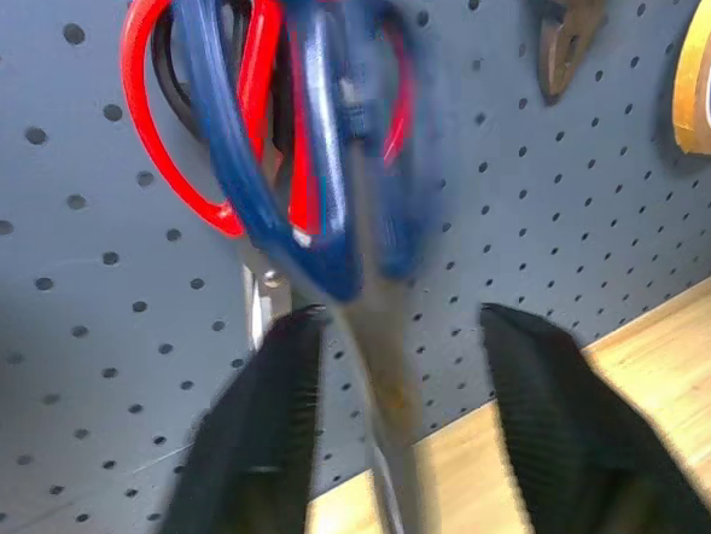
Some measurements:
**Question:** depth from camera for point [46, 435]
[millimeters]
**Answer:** Roughly 206 millimeters

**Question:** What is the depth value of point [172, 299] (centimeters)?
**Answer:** Roughly 19.9 centimeters

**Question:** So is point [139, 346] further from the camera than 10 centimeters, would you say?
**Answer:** Yes

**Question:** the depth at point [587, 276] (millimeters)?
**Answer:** Roughly 299 millimeters

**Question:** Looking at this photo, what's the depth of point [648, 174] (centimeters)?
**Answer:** Roughly 27.9 centimeters

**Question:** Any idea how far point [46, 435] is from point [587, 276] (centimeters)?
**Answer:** Roughly 30.4 centimeters

